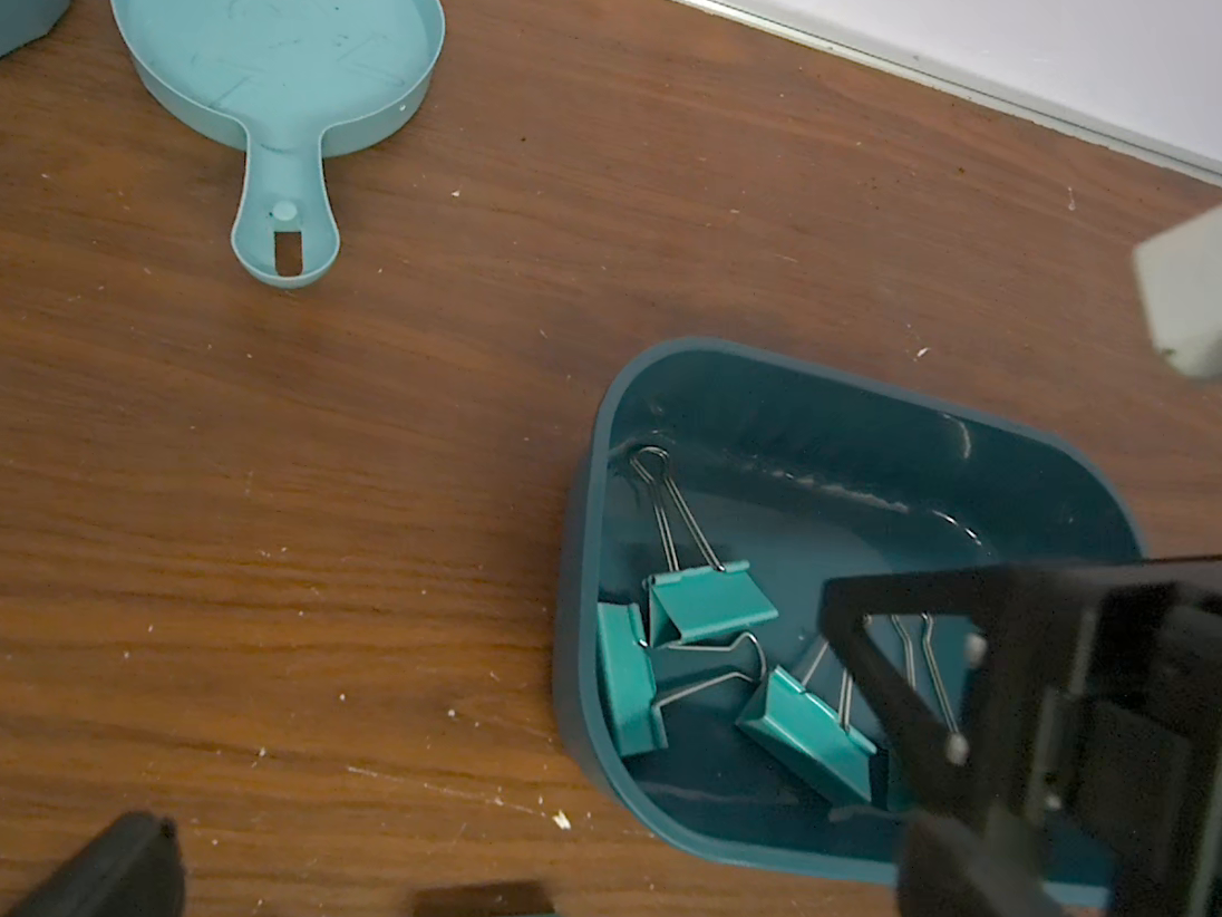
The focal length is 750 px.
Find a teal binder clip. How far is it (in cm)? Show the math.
Position in the image: (812, 740)
Endpoints: (769, 674), (873, 759)
Span in pixels = √((873 − 769)² + (759 − 674)²) = 134 px
Physical span ≈ 5.3 cm
Distance = focal length × physical span / span in pixels = 750 × 5.3 / 134 = 29.7 cm
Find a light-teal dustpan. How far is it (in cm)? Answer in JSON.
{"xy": [284, 47], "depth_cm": 34.7}
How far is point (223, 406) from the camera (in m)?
0.291
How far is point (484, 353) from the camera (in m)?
0.331
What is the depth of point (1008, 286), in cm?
45.6
